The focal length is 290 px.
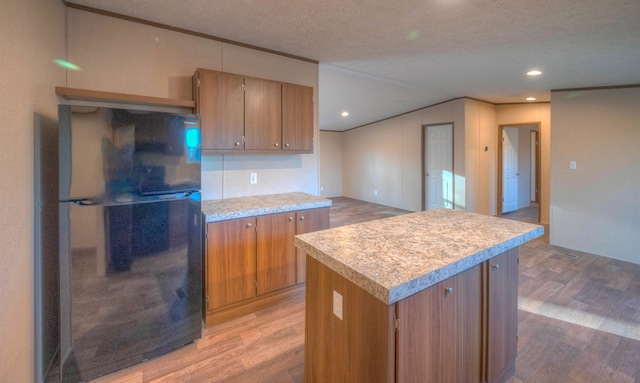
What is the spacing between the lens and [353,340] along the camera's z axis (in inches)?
49.0

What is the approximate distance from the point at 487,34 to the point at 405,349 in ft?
9.09

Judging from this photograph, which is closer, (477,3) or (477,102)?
(477,3)

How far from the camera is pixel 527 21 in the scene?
235cm

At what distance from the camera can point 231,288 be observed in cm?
245

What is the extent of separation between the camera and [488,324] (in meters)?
1.55

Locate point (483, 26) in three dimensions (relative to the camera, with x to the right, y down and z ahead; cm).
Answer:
(139, -140, 246)

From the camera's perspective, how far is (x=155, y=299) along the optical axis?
1959 millimetres

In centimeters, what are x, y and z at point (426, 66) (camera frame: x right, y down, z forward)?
(134, -157, 364)

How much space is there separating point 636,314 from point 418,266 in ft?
9.44

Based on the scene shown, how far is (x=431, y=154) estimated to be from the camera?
6609 mm

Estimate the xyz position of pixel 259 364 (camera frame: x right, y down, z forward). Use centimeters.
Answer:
(-42, 119, 198)

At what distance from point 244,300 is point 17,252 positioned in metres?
1.53

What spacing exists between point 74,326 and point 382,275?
6.21ft

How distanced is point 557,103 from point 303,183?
4.20 meters

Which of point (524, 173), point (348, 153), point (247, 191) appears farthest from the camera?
point (348, 153)

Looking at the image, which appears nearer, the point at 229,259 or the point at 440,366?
the point at 440,366

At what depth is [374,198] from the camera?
8359 millimetres

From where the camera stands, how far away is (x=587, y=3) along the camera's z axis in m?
2.03

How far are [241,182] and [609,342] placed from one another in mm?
3369

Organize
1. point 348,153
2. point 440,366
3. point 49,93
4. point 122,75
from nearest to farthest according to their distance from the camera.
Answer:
point 440,366
point 49,93
point 122,75
point 348,153

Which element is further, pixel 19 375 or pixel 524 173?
pixel 524 173

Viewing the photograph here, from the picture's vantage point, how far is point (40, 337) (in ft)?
5.72
